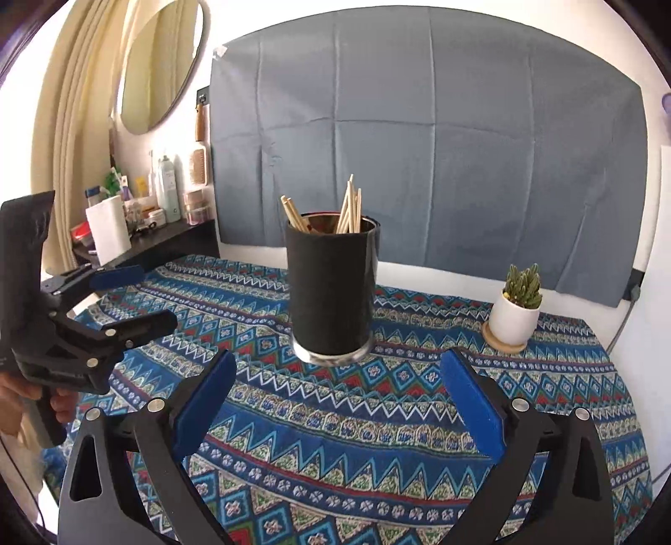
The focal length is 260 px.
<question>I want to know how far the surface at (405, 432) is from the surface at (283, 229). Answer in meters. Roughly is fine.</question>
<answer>About 0.53 m, straight-line.</answer>
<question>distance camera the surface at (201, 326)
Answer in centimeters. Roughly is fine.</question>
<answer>It's about 36 cm away.</answer>
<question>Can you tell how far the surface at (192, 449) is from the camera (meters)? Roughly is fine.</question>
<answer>About 0.06 m from the camera.</answer>
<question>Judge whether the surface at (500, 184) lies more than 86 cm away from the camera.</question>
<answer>no</answer>
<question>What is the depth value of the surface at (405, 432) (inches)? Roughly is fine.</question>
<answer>Maybe 8 in.</answer>
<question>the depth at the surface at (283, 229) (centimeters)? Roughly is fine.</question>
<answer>The depth is 63 cm.</answer>
